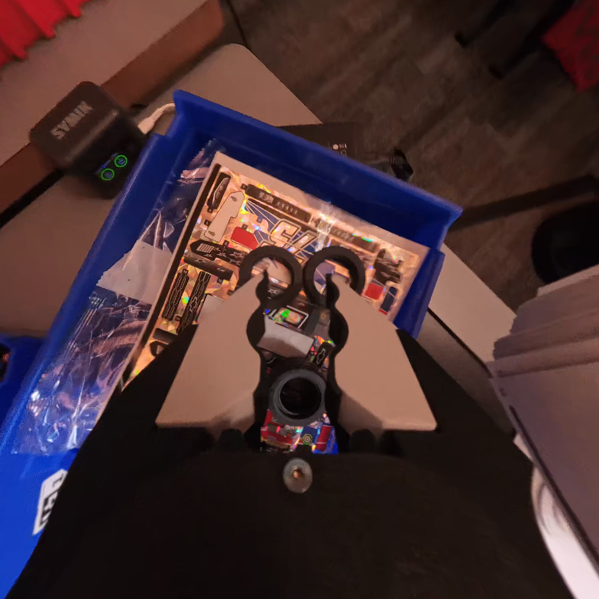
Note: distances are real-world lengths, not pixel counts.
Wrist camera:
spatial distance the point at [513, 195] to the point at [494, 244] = 22.8 cm.
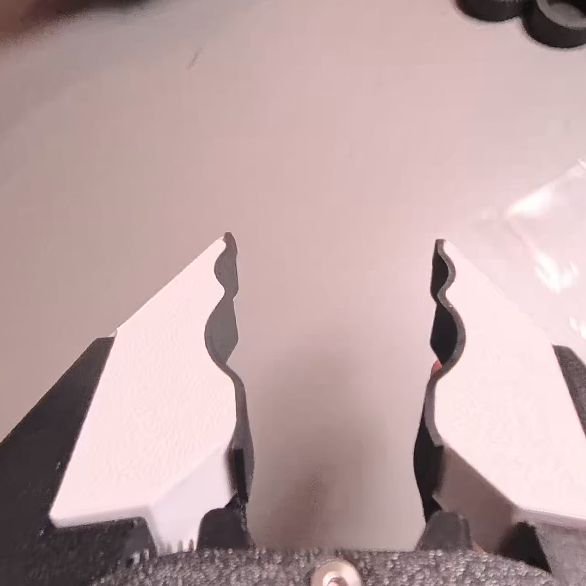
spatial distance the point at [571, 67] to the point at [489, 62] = 4.4 cm.
